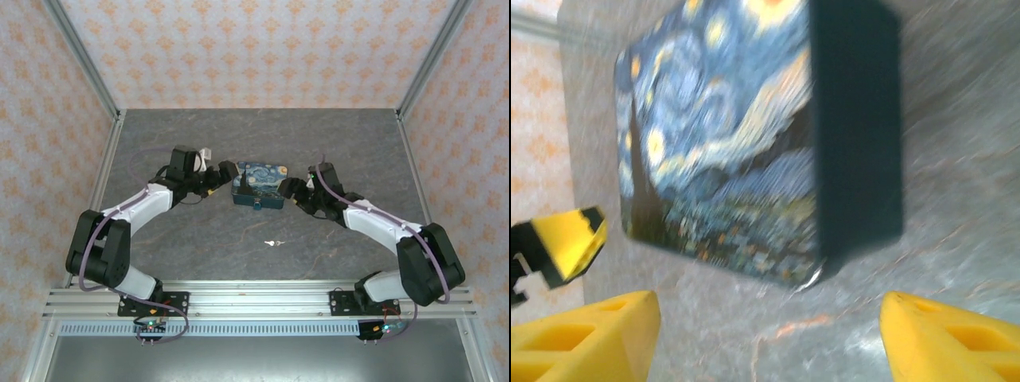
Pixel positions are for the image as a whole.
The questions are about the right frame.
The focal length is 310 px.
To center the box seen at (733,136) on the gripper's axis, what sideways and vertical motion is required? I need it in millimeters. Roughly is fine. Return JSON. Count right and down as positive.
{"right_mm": -15, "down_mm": -36}
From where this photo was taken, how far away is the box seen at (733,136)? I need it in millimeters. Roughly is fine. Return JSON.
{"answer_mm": 128}
